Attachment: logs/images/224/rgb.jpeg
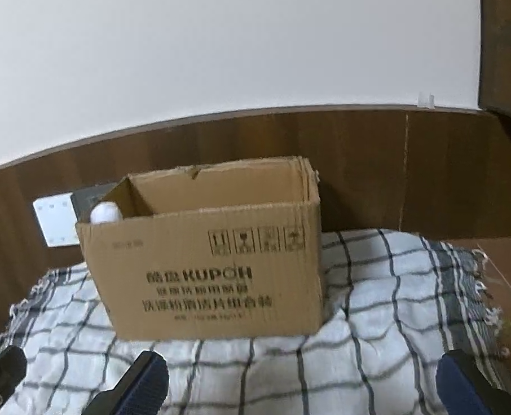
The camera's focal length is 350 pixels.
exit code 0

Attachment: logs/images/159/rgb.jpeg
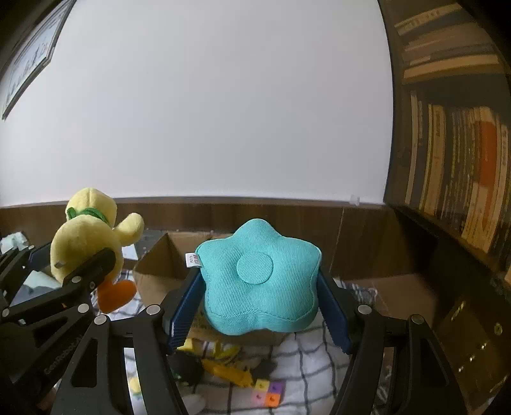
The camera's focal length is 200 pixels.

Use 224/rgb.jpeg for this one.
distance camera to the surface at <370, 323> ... 0.342 metres
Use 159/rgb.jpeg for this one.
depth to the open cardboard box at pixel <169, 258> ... 0.362 metres
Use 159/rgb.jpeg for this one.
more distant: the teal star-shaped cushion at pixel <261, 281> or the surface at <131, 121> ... the surface at <131, 121>
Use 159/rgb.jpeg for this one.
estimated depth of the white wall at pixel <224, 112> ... 0.358 metres
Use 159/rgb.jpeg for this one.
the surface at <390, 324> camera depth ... 0.060 metres
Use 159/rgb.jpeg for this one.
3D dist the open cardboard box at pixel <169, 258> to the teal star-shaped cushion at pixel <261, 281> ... 0.323 metres
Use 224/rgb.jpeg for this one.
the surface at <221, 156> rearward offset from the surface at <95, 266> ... 0.151 metres
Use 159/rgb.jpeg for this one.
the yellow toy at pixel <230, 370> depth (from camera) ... 0.235 metres
